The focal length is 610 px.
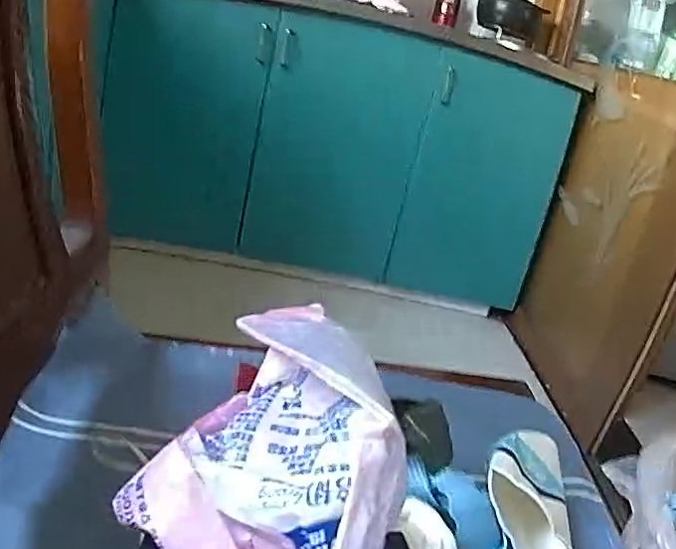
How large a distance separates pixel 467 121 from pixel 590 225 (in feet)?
1.50

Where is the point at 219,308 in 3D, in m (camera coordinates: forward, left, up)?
(1.610, 0.316, -0.088)

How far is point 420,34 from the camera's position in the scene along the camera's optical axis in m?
1.64

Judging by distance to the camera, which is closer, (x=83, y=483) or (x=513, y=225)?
(x=83, y=483)

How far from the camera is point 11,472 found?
1.125 feet

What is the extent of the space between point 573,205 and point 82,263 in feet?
5.28

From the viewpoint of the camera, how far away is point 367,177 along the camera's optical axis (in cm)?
179.7

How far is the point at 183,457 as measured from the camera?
0.358 feet

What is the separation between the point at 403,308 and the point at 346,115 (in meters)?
0.61

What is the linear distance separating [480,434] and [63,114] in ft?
1.45

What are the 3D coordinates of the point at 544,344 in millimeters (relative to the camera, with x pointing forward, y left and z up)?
(1756, -621, -189)

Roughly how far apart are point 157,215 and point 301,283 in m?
0.48

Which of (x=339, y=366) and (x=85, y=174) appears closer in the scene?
(x=339, y=366)

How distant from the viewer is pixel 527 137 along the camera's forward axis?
178.0cm

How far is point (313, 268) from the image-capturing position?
189.7 cm

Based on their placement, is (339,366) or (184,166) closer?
(339,366)

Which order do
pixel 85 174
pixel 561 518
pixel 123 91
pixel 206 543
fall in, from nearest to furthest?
pixel 206 543 < pixel 561 518 < pixel 85 174 < pixel 123 91

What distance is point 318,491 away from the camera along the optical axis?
0.10 metres

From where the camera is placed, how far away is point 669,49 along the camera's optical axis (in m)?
1.37

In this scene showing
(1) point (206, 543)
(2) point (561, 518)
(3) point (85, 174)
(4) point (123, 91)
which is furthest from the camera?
(4) point (123, 91)

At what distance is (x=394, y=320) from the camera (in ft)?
5.91

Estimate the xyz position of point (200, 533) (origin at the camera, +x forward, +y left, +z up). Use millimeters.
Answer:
(100, 25, -46)

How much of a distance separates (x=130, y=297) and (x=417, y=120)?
0.95 metres
